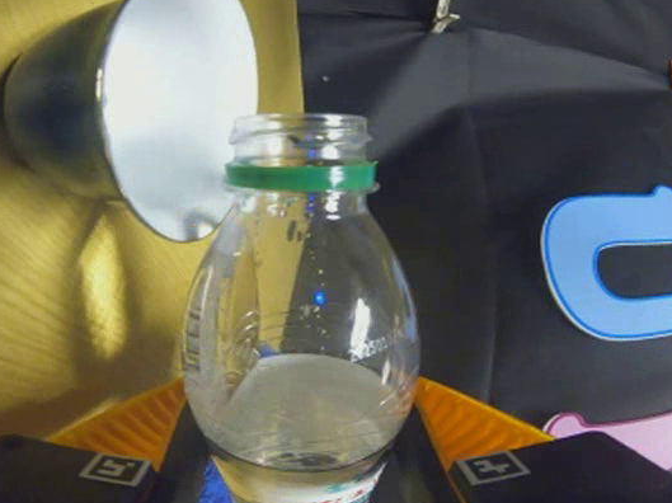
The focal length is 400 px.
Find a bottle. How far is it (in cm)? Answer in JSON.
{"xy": [300, 316], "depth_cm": 8.8}
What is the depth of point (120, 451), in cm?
8.1
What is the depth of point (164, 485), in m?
0.07
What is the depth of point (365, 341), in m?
0.09
